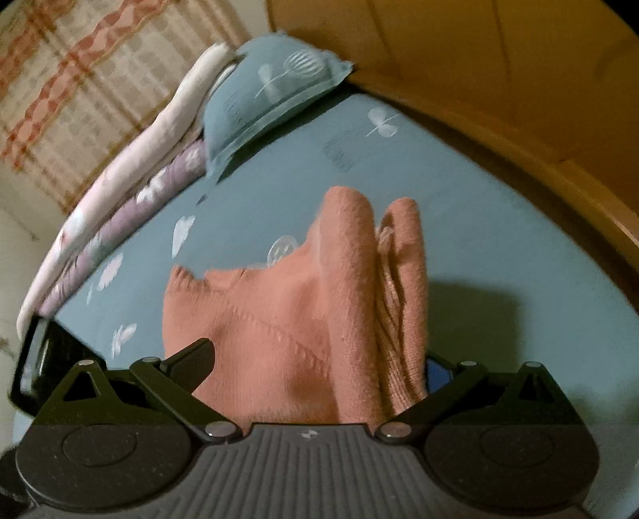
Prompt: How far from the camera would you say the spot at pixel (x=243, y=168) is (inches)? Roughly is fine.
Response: Approx. 26in.

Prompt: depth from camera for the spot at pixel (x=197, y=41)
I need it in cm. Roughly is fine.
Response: Approx. 157cm.

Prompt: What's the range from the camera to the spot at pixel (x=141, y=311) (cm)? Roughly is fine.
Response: Approx. 52cm.

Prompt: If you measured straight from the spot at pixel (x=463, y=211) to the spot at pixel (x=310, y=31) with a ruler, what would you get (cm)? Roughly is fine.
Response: Approx. 75cm.

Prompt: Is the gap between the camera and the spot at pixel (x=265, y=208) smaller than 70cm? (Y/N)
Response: Y.

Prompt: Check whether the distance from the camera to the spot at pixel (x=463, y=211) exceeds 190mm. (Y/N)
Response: Y.

